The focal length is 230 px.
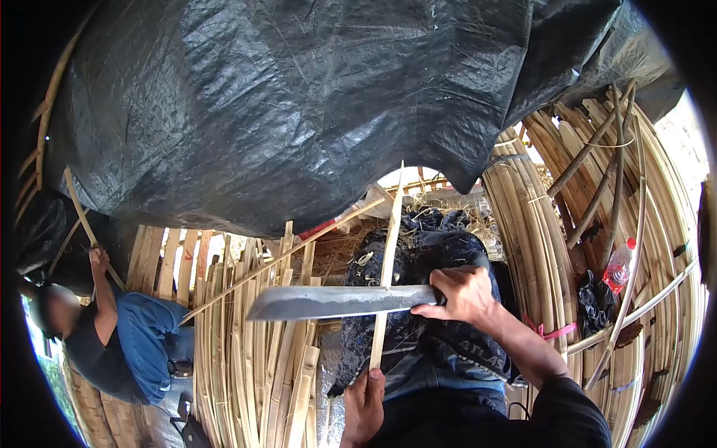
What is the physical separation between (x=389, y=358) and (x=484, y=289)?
262 mm

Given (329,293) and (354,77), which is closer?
(329,293)

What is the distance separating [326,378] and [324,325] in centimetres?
16.1

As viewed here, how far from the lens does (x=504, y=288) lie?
0.523m

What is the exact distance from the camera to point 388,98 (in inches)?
18.83

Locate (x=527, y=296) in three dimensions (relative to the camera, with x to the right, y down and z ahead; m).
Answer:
(0.411, 0.166, 0.456)

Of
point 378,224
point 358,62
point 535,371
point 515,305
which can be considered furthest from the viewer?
point 378,224

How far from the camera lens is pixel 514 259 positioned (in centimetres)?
50.7

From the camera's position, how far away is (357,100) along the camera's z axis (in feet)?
1.451

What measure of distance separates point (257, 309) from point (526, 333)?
430mm

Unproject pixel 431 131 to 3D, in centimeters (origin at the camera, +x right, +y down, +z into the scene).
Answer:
(20.8, -31.1, 64.4)

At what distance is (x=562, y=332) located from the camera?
1.177ft

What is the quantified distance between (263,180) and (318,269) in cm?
73.0

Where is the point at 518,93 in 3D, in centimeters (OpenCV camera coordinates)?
(38.5, -34.5, 39.8)

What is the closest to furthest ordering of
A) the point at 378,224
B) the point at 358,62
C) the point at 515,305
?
the point at 358,62
the point at 515,305
the point at 378,224

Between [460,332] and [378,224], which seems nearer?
[460,332]

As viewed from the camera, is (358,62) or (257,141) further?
(257,141)

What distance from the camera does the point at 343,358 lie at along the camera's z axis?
0.500 m

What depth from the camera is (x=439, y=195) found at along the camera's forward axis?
119.3 cm

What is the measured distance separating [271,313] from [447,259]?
47.5cm

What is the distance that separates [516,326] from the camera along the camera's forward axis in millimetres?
308

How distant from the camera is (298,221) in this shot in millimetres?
776

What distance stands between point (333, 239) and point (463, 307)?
943 millimetres
